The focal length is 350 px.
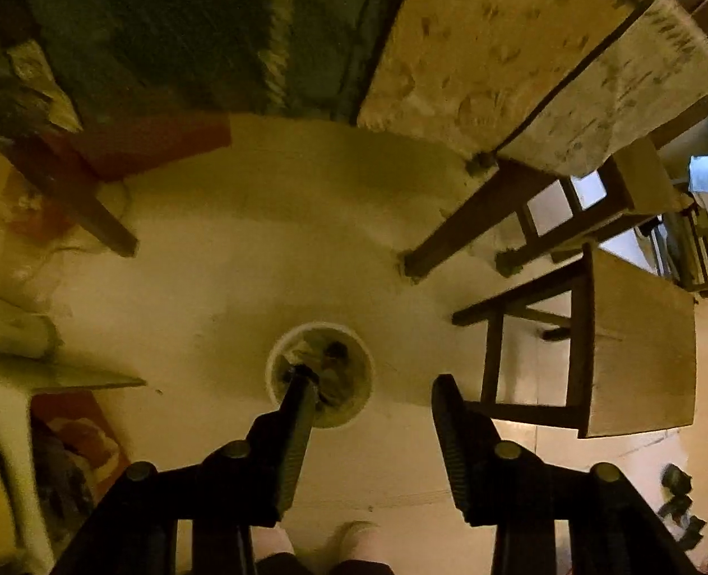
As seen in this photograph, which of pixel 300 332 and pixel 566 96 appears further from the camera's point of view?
pixel 300 332

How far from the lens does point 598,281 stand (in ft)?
1.157

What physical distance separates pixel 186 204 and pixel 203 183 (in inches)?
2.60

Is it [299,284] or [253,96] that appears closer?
[253,96]

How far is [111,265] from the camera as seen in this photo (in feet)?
2.129

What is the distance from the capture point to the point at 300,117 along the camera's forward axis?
9.84 inches

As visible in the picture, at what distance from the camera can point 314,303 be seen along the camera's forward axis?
72.6 centimetres

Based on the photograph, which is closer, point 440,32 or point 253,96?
point 440,32

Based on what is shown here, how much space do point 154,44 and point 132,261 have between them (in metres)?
0.635

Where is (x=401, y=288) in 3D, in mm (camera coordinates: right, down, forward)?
(107, 2, 773)

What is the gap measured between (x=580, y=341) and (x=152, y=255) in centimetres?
81.3

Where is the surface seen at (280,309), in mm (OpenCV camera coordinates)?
(-154, 45, 708)

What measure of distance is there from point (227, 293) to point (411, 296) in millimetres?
406

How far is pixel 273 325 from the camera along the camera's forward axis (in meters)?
0.698

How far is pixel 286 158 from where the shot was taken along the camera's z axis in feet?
2.624

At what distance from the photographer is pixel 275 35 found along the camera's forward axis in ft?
0.551

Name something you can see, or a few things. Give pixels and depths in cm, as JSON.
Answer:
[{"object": "pale floor", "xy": [263, 251], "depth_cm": 73.1}, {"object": "bin", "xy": [320, 372], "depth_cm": 61.1}]

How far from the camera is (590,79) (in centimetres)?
16.9
